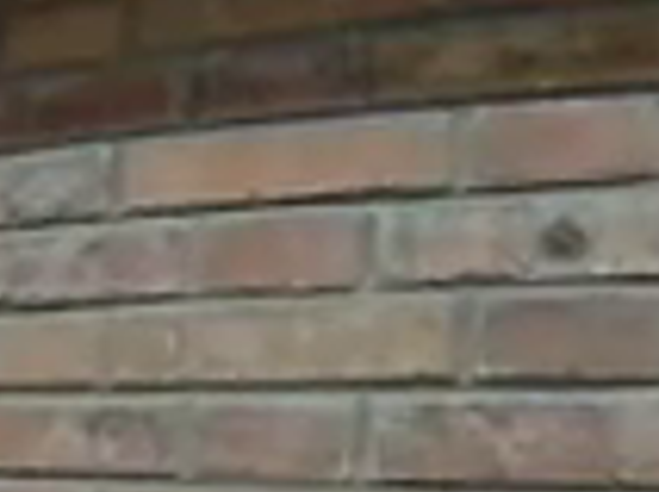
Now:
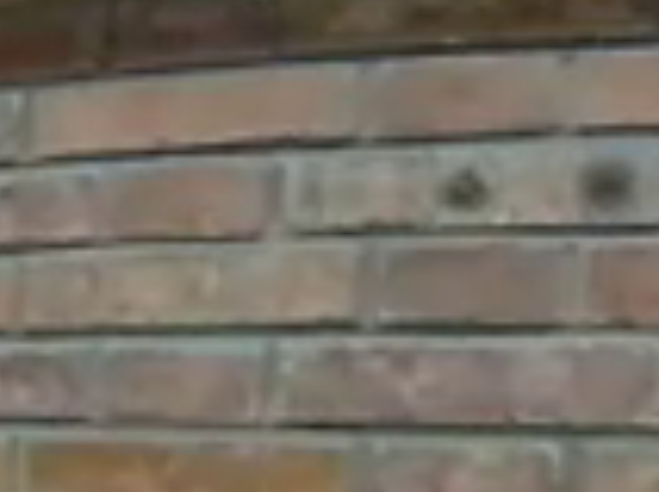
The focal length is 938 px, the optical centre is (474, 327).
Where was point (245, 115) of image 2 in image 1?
[336, 165]
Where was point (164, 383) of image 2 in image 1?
[255, 439]
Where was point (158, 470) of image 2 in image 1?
out of view
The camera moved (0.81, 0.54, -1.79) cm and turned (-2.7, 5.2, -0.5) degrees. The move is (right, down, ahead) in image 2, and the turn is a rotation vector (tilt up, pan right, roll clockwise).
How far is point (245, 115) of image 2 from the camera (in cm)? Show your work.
In image 1: (336, 165)
Lens distortion: small
With the camera's turn undone = (336, 165) rotated by (2.7, -5.2, 0.5) degrees = (248, 114)
Parallax in x = 248 − 245 = 3 px, too small to triangulate
Depth by eye ≈ 56.4 cm
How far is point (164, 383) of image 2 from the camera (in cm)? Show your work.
In image 1: (255, 439)
Lens distortion: too large to triangulate
Depth by eye ≈ 56.1 cm
